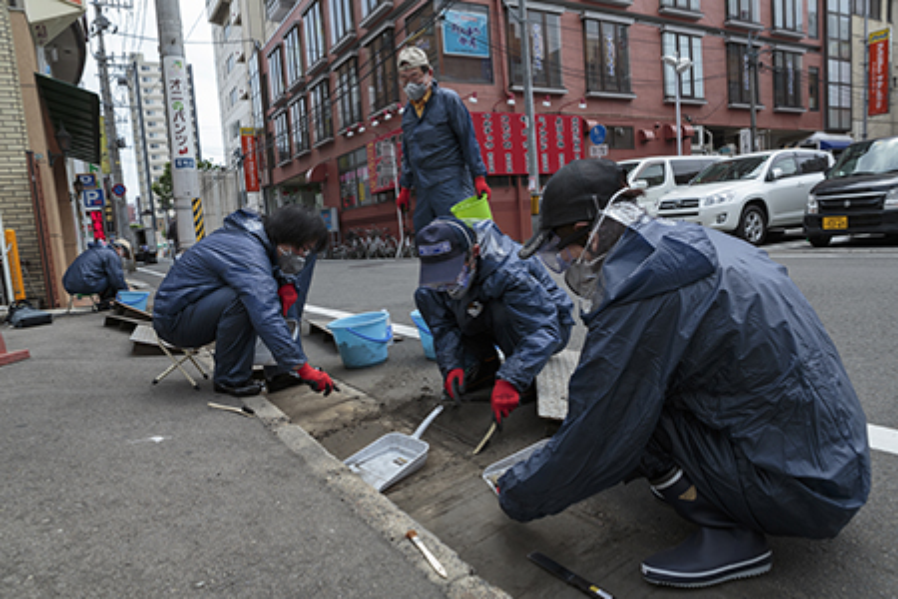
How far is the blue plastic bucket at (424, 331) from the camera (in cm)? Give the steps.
Endpoints: (415, 309), (433, 360)
Real size ≈ 39.6 cm
Size in pixels = √((433 − 415)² + (360 − 309)²) = 54 px
Focal length ≈ 590 px
Depth = focal length × real size / size in pixels = 590 × 39.6 / 54 = 432.7 cm
